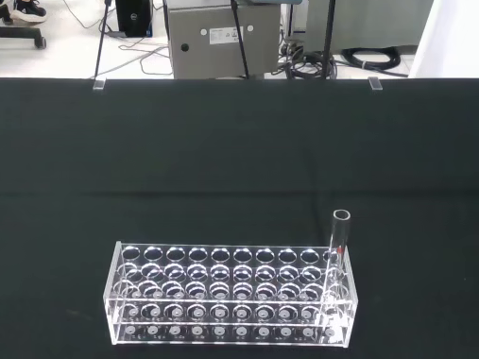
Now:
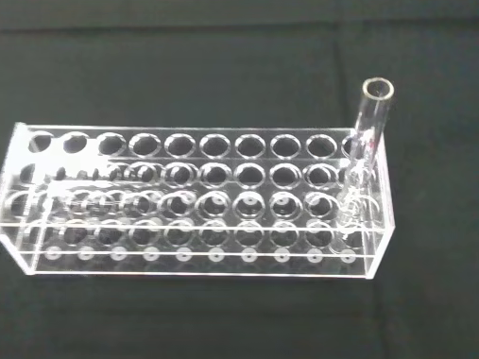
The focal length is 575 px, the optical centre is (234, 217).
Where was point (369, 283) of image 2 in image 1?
[346, 353]
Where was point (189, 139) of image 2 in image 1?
[225, 252]
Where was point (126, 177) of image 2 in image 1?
[185, 274]
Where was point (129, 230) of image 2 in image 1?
[186, 306]
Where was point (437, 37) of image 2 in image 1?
[381, 201]
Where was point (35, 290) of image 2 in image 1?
[120, 354]
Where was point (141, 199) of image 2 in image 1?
[194, 288]
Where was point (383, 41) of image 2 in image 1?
[344, 203]
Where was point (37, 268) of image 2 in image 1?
[119, 339]
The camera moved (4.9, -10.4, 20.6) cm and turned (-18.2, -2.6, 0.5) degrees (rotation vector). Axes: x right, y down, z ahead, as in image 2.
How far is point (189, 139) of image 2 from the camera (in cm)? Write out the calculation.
In image 1: (225, 252)
Lens distortion: small
With the camera's turn undone = (225, 252) rotated by (18.2, 2.6, -0.5) degrees = (251, 66)
Shift in y = 66 - 139 = -73 px
Pixels from centre = 66 - 217 = -151 px
Depth = (focal length * move down - pixels from centre * move ahead) / shift = (575 * (-10.4) - (-151) * 20.6) / (-73) = (-5980 - (-3110.6)) / (-73) = -2869.4 / (-73) = 39.3 cm
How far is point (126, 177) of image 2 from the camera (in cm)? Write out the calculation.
In image 1: (185, 274)
Lens distortion: small
With the camera's turn undone = (185, 274) rotated by (18.2, 2.6, -0.5) degrees = (210, 90)
Shift in y = 90 - 177 = -87 px
Pixels from centre = 90 - 217 = -127 px
Depth = (focal length * move down - pixels from centre * move ahead) / shift = (575 * (-10.4) - (-127) * 20.6) / (-87) = (-5980 - (-2616.2)) / (-87) = -3363.8 / (-87) = 38.7 cm
